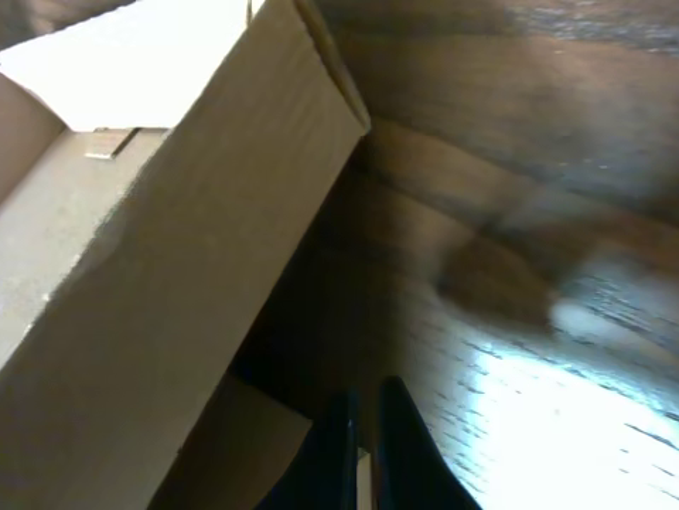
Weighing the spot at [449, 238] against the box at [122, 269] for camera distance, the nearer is the box at [122, 269].
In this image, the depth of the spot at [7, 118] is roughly 21.2 centimeters.
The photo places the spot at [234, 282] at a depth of 8.6 centimeters.
